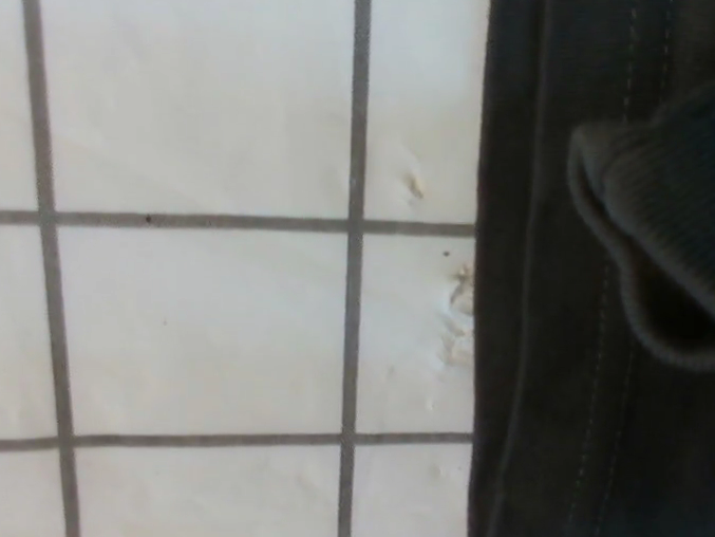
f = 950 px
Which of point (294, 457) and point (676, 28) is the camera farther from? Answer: point (294, 457)
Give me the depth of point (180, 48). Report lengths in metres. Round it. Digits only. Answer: 0.15
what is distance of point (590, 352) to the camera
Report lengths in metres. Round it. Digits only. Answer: 0.16
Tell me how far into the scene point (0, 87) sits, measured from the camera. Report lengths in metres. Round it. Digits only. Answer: 0.15
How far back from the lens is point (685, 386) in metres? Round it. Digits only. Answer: 0.16
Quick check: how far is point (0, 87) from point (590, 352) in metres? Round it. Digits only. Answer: 0.10
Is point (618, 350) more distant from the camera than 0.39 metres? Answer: no
